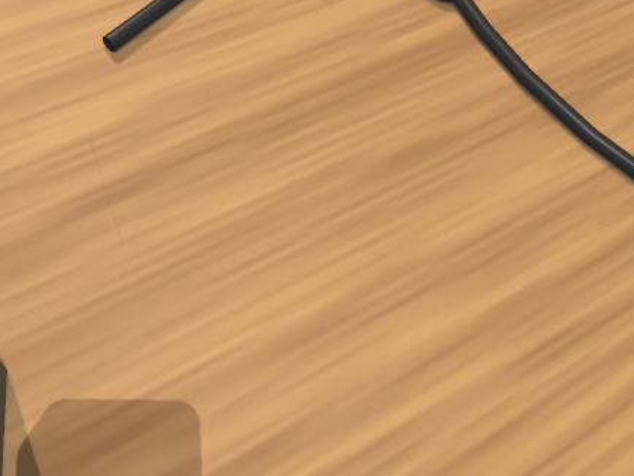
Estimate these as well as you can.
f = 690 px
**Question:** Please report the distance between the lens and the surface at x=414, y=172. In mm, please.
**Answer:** Looks like 217 millimeters.

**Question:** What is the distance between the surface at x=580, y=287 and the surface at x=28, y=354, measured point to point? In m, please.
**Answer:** Around 0.159 meters.

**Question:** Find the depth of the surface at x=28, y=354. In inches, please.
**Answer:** The depth is 6.6 inches.

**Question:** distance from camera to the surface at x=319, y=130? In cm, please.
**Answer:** I'd say 21.6 centimeters.

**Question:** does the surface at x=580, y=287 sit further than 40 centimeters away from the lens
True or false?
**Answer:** false

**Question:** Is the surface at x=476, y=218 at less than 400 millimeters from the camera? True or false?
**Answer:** true

